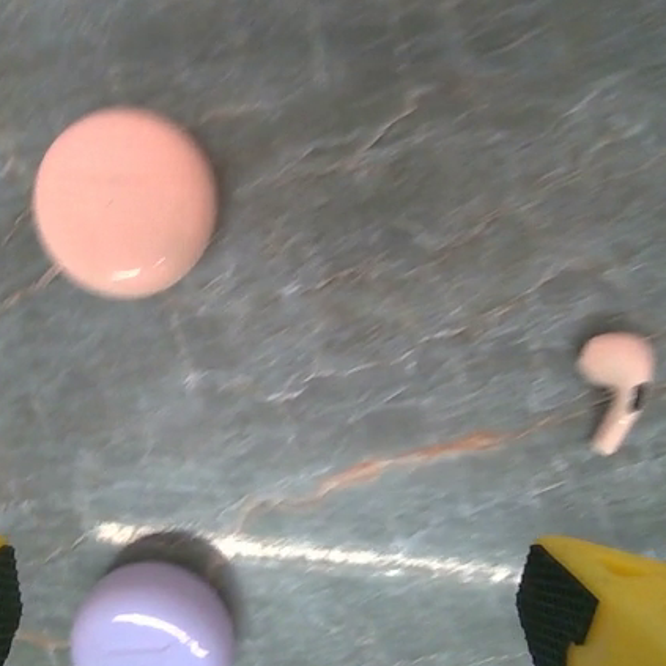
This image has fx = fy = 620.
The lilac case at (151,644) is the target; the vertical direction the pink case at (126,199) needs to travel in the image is down.
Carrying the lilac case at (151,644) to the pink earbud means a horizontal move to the right in the frame.
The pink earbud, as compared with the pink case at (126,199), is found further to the right in the image.
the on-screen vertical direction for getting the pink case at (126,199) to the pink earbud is down
